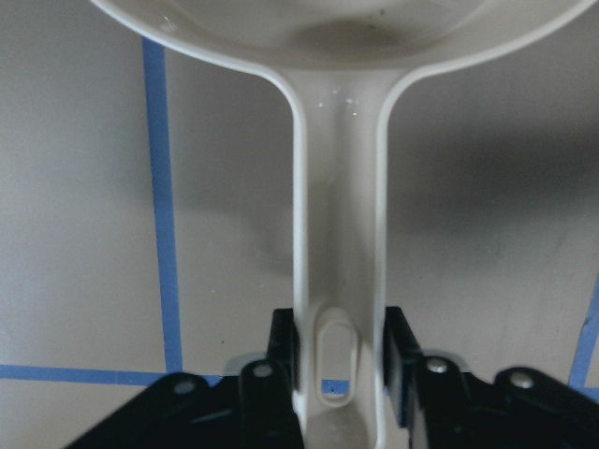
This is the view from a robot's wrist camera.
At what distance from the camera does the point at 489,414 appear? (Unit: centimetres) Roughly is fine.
8 centimetres

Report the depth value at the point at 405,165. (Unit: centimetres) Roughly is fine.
22 centimetres

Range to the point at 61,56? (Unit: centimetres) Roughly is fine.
20 centimetres

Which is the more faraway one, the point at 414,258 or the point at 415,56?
The point at 414,258

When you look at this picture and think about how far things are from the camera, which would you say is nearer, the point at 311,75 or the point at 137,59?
The point at 311,75

